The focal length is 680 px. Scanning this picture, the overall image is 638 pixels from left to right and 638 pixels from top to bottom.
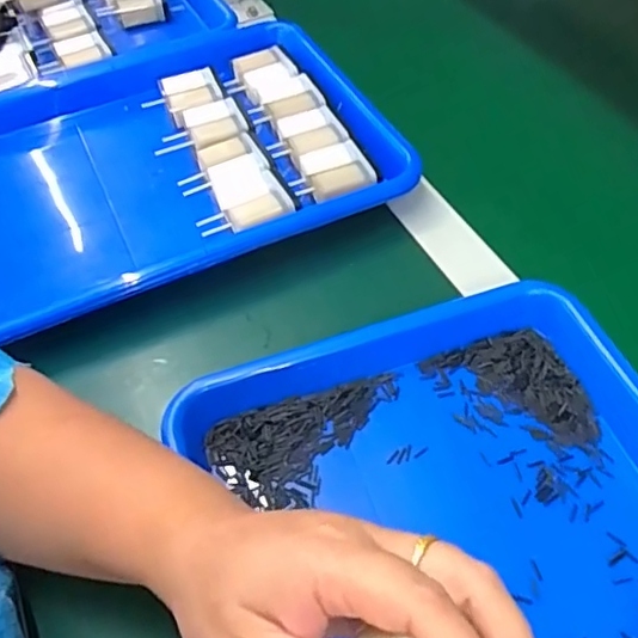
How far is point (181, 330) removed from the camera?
1.462ft

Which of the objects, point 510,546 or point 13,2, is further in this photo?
point 13,2

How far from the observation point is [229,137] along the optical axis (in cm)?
50.8

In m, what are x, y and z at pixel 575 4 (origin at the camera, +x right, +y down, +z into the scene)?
(0.858, -1.055, 2.269)

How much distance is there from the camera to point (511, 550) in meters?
0.341

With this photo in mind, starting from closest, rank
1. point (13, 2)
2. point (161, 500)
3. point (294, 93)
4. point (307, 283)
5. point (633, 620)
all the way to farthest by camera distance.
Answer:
point (161, 500), point (633, 620), point (307, 283), point (294, 93), point (13, 2)

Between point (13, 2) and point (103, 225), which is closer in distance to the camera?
point (103, 225)

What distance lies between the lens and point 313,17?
0.753 meters

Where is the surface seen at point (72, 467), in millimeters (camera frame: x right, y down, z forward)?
(-104, 63, 289)

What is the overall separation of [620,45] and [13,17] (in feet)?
7.436

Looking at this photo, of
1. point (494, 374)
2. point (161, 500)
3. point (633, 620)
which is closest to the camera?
point (161, 500)

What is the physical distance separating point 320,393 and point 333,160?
0.599 ft

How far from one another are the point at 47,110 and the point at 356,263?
301 mm

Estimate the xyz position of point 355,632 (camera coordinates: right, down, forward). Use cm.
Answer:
(1.1, 9.7, 21.6)

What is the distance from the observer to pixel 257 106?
540 mm

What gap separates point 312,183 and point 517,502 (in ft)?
0.820

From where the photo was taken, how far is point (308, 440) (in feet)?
1.242

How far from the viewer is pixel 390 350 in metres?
0.399

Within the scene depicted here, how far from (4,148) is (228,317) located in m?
0.268

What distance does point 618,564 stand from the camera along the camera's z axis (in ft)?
1.100

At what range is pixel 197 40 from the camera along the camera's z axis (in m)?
0.598

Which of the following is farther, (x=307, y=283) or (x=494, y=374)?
(x=307, y=283)

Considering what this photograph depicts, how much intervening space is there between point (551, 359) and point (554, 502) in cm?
8.7
